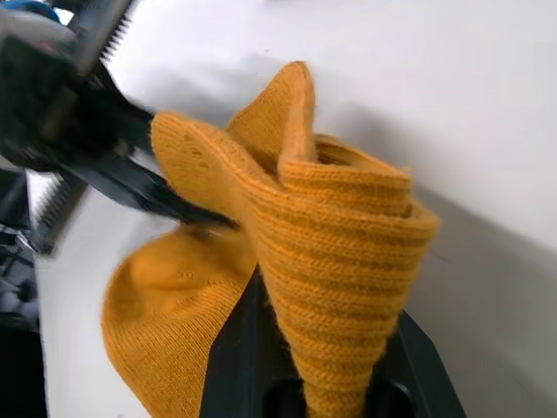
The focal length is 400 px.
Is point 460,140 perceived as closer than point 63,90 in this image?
Yes

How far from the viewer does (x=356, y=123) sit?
13.4cm

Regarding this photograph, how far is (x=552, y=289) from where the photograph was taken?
81 millimetres

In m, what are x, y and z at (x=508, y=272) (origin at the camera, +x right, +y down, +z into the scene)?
(0.051, 0.014, 0.087)

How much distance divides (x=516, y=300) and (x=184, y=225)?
9.7 cm

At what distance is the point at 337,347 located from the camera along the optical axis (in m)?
0.055

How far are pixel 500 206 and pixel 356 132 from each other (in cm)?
5.3

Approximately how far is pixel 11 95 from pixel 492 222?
0.153m

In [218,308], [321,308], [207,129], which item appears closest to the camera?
[321,308]

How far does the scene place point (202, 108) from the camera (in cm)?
21.0

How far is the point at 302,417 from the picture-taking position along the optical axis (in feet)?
0.191

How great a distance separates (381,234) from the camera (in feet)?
0.174

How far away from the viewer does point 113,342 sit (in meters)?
0.108

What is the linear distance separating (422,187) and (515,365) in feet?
0.160

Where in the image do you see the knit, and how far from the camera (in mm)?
(325, 239), 54 mm

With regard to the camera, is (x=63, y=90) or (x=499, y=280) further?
(x=63, y=90)

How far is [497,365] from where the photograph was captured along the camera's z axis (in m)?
0.081

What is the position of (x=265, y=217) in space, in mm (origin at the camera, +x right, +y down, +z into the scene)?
(-2, 1, 58)
